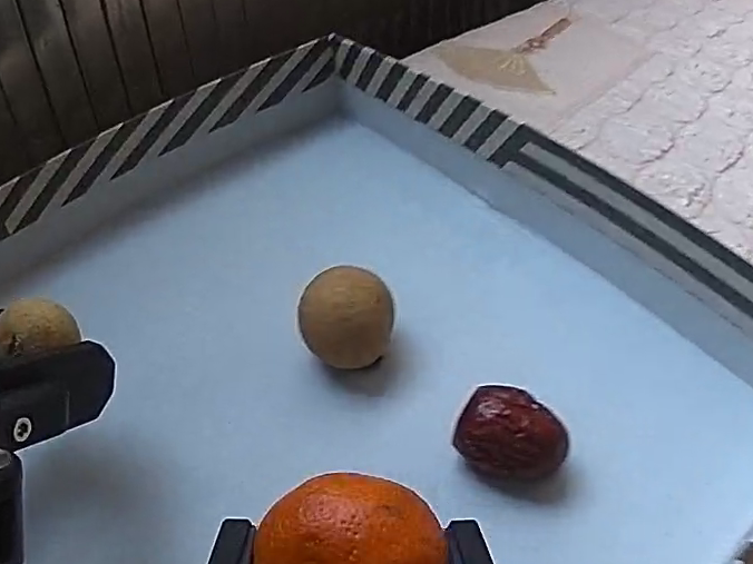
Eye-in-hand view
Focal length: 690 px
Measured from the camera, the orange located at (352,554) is 10.1 cm away.
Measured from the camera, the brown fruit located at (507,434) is 15.5 cm away.
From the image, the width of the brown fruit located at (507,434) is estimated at 2.7 cm.
